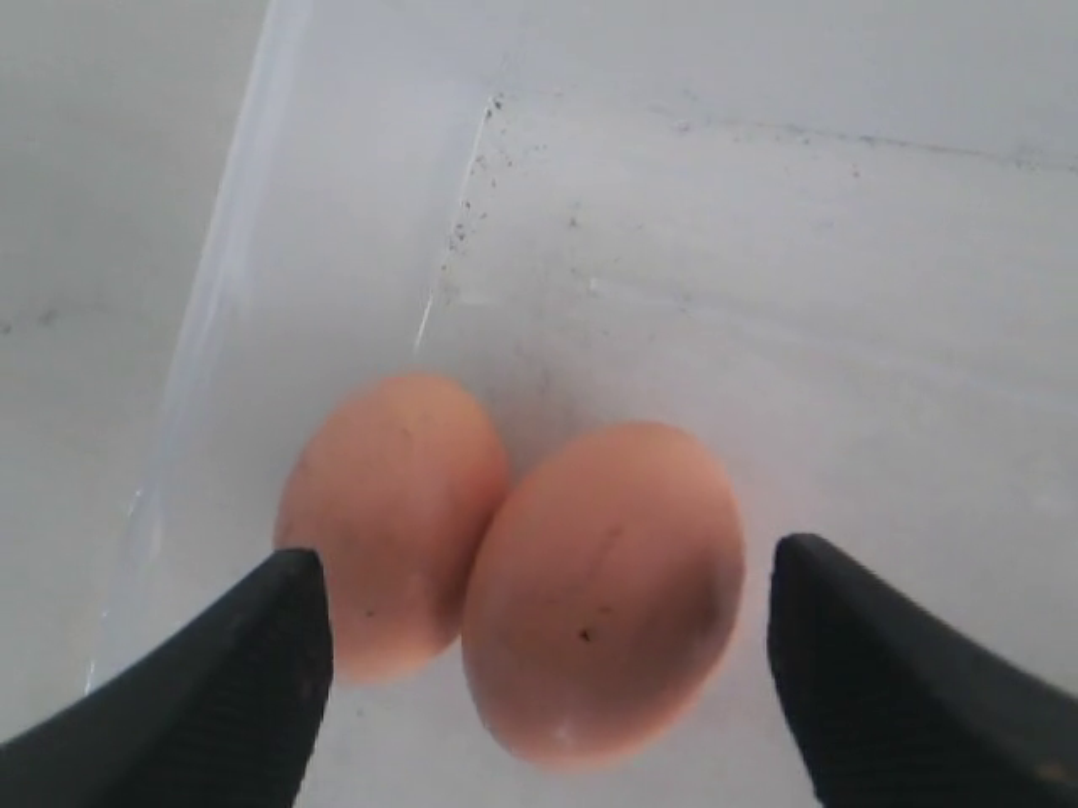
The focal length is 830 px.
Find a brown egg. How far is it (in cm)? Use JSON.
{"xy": [394, 492], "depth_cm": 13.9}
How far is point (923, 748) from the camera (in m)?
0.077
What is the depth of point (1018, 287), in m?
0.139
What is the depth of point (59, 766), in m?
0.067
